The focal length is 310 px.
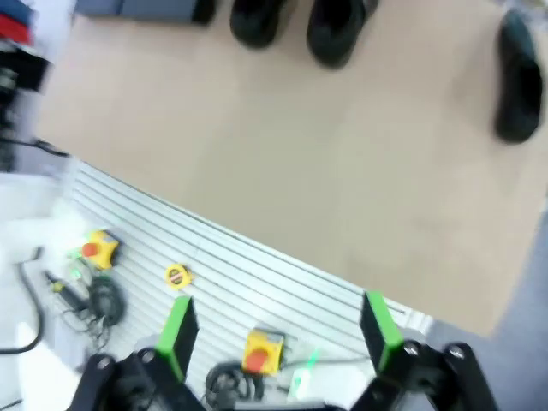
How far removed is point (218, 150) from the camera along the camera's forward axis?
526 millimetres

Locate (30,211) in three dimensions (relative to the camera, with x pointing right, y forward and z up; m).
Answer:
(-1.552, 1.555, -0.004)

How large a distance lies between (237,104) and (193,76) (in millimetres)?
116

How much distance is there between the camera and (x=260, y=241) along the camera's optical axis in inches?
20.00

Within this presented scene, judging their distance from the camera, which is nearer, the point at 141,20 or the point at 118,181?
the point at 141,20

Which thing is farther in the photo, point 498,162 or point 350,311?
point 350,311

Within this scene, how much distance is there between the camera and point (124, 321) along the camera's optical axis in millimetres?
761

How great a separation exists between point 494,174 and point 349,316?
389 mm

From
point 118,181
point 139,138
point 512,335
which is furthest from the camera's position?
point 512,335

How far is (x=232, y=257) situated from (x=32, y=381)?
3.274ft

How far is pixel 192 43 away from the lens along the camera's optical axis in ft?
1.763

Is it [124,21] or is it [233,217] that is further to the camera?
[124,21]

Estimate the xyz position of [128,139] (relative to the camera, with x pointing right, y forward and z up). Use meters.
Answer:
(-0.297, 0.580, 0.148)

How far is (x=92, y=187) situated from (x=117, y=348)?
0.475m

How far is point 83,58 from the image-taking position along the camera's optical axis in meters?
0.624

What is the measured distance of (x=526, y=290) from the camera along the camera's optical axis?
3.600 ft

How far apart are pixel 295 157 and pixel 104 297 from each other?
65.7cm

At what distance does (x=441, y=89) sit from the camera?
1.388ft

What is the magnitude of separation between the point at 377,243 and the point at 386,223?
0.034m

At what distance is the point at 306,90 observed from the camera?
1.582 feet

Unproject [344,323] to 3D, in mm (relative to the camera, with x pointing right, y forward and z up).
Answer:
(147, 603, -231)

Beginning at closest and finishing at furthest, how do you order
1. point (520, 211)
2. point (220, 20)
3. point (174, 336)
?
point (174, 336), point (520, 211), point (220, 20)

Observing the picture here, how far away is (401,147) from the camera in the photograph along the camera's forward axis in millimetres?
445
